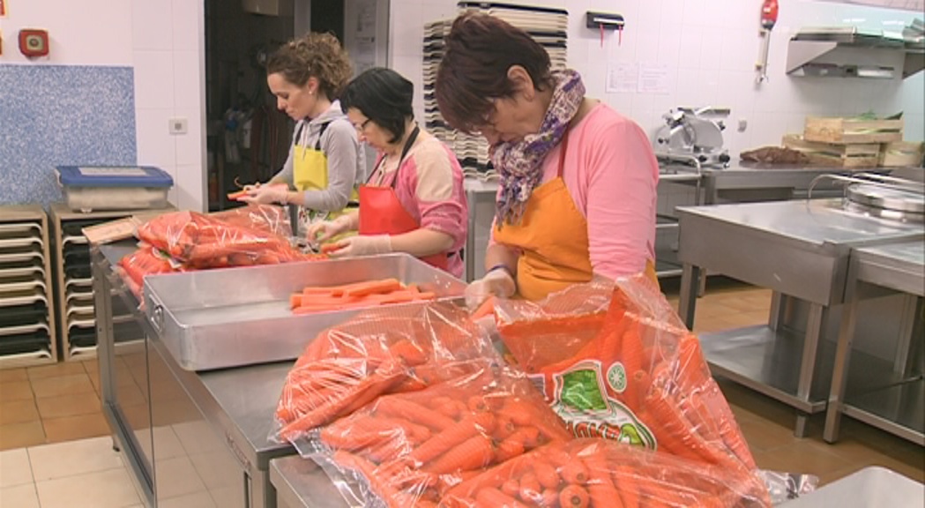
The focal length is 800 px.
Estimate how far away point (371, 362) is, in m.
1.31
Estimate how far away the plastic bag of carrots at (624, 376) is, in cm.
108.4
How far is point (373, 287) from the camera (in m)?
1.97
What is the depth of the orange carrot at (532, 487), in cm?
94.9
